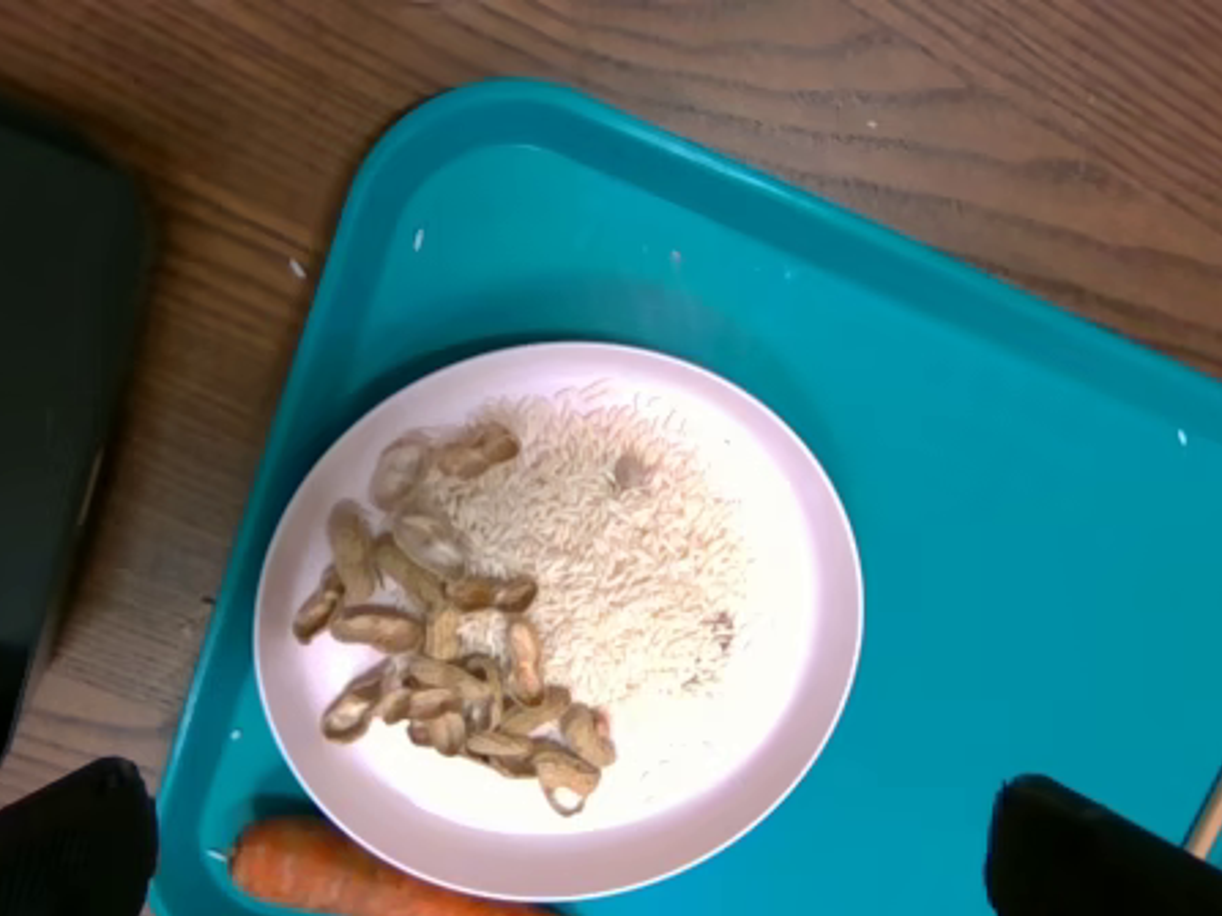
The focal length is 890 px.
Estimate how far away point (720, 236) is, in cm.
26.2
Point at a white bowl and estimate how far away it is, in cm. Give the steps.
Pixel: (457, 824)
Opposite edges: (255, 622), (859, 622)
Size in the image = 859 - 255 = 604 px
Physical size ≈ 18.5 cm
Depth = focal length × physical size / size in the image = 890 × 18.5 / 604 = 27.3 cm
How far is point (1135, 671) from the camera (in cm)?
32.5
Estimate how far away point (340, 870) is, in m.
0.281
